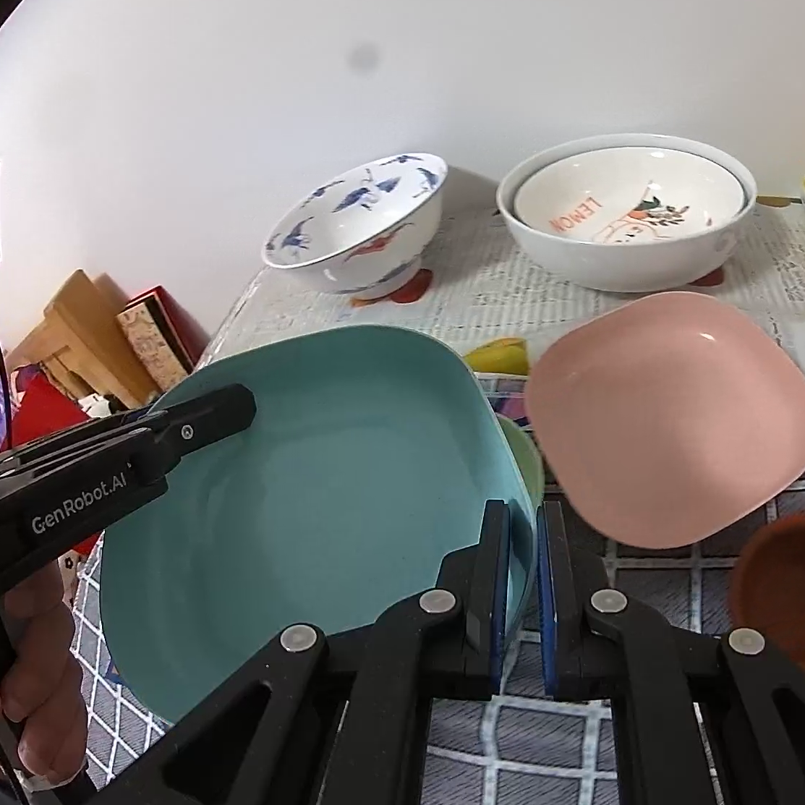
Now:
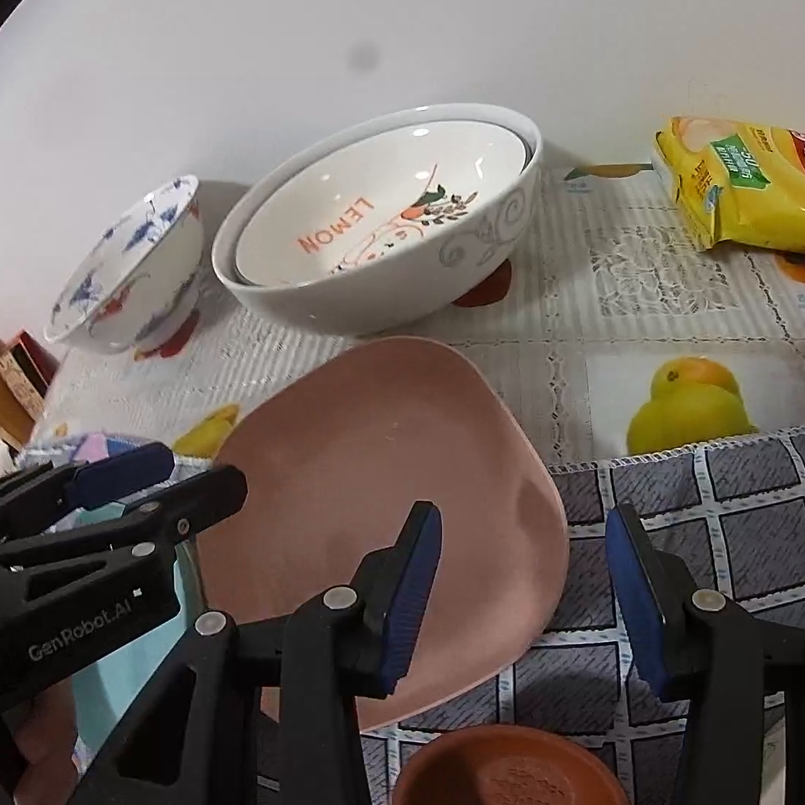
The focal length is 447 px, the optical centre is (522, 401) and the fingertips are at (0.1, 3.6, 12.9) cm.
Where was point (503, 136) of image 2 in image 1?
[715, 169]
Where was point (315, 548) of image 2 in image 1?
[639, 423]
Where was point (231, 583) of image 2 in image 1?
[570, 449]
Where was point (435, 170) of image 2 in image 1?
[650, 185]
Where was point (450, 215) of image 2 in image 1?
[670, 220]
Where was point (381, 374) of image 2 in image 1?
[681, 314]
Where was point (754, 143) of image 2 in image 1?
out of view
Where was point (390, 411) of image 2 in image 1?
[689, 339]
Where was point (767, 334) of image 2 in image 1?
out of view
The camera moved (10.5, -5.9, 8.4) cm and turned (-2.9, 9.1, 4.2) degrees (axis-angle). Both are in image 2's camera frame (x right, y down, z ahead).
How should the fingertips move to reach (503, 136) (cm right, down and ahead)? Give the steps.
In image 1: (715, 169)
Lens distortion: too large to triangulate
Estimated depth ≈ 23.6 cm
Right of the camera ≈ -1.2 cm
Down from the camera ≈ -16.1 cm
From the fingertips = (right, down, depth) − fingertips = (-1.2, -16.1, 23.6) − (0.1, 3.6, 12.9) = (-1.3, -19.7, 10.7) cm
Between the fingers? no
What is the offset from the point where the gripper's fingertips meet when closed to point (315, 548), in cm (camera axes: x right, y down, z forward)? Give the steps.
In image 1: (639, 423)
Lens distortion: too large to triangulate
Estimated depth ≈ 16.1 cm
Right of the camera ≈ -8.4 cm
Down from the camera ≈ 6.0 cm
From the fingertips = (right, down, depth) − fingertips = (-8.4, 6.0, 16.1) − (0.1, 3.6, 12.9) = (-8.5, 2.4, 3.2) cm
Between the fingers? no
